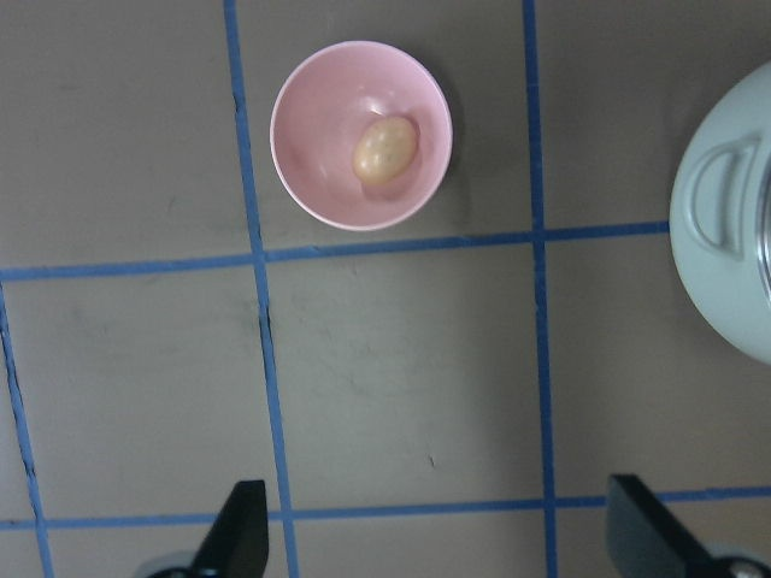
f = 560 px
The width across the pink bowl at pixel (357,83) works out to 13.4 centimetres.
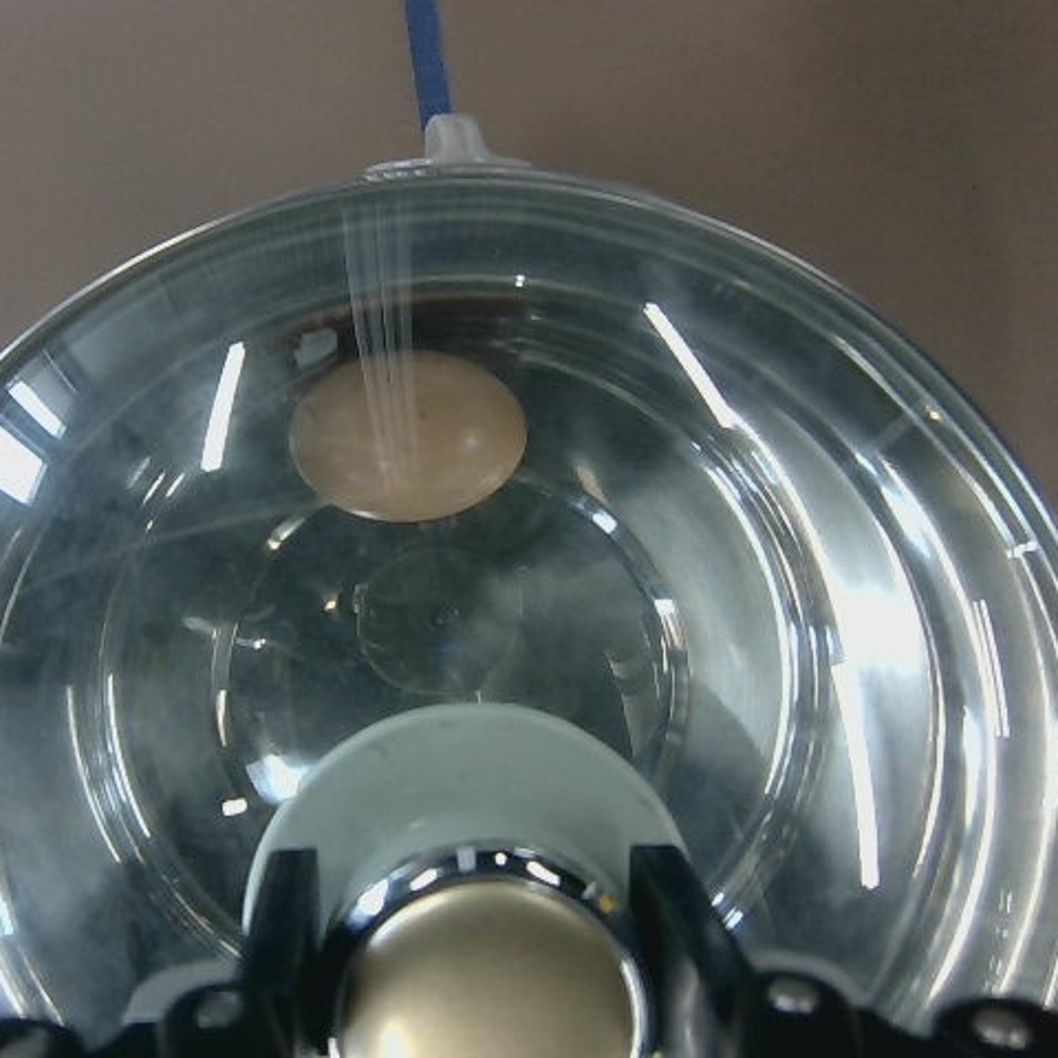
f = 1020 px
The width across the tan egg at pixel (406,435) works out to 6.0 centimetres.
